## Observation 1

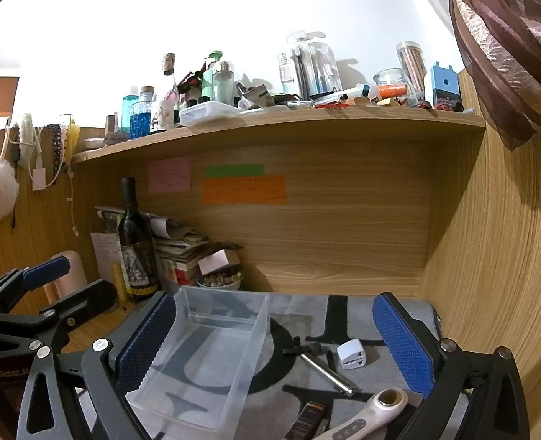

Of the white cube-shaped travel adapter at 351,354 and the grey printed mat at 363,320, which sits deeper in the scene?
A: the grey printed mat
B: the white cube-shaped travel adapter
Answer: A: the grey printed mat
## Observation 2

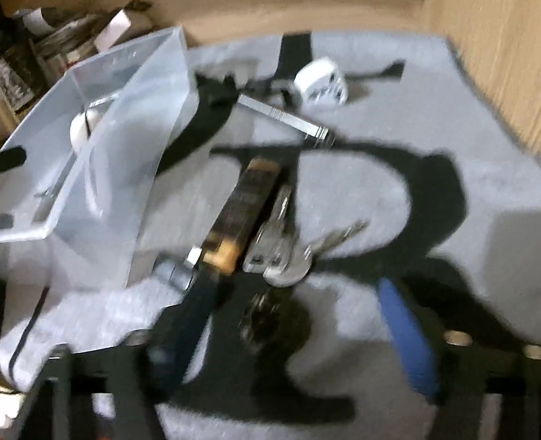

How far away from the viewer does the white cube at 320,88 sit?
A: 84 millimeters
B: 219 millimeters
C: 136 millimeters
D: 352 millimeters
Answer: B: 219 millimeters
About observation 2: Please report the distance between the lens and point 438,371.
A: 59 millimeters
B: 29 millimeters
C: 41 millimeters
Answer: A: 59 millimeters
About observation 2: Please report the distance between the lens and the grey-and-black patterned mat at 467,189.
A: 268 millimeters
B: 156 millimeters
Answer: B: 156 millimeters
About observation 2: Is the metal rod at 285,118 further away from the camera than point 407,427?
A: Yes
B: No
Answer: A: Yes
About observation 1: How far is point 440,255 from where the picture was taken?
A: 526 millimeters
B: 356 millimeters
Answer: B: 356 millimeters
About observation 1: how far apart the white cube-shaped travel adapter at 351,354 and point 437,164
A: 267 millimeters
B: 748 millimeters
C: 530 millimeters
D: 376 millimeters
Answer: D: 376 millimeters
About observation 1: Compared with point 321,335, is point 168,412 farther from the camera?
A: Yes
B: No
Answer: B: No
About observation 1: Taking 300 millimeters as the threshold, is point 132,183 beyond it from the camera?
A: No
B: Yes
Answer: B: Yes
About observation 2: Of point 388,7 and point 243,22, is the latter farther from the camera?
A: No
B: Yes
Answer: B: Yes
